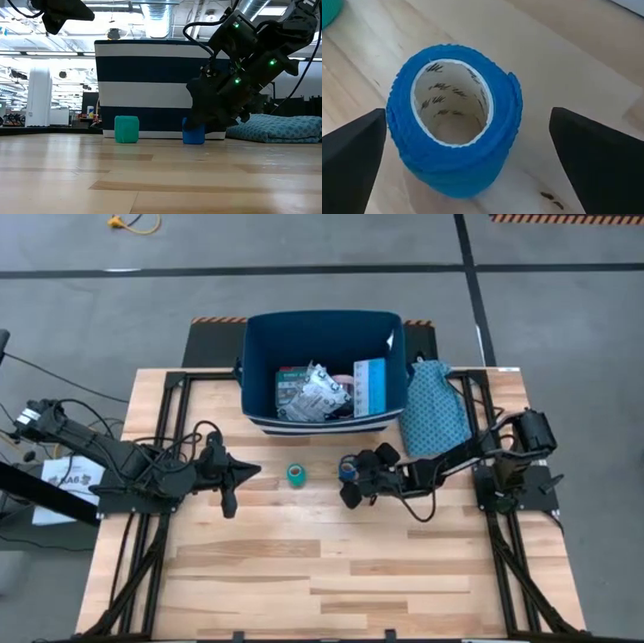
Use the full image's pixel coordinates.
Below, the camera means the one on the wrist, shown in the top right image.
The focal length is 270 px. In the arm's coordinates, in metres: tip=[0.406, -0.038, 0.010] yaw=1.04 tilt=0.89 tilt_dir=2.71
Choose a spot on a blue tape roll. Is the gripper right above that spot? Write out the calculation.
Blue tape roll: at (455, 119)
Where the gripper would land: (471, 138)
Offset right in the picture ≈ -0.008 m
Offset up in the picture ≈ 0.010 m
Picture right, in the arm's axes = (cos(yaw), sin(yaw)) = (cos(1.04), sin(1.04)) = (0.506, 0.862)
Picture up, in the arm's axes = (-sin(yaw), cos(yaw)) = (-0.862, 0.506)
Move = offset right × picture right + offset up × picture up = -0.008 × (0.506, 0.862) + 0.010 × (-0.862, 0.506) = (-0.013, -0.002) m
New position = tip + move = (0.406, -0.038) + (-0.013, -0.002) = (0.393, -0.040) m
Length of the move = √((-0.013)² + (-0.002)²) = 0.013 m
Lined up (within 0.02 m)? 0.013 < 0.02, so yes
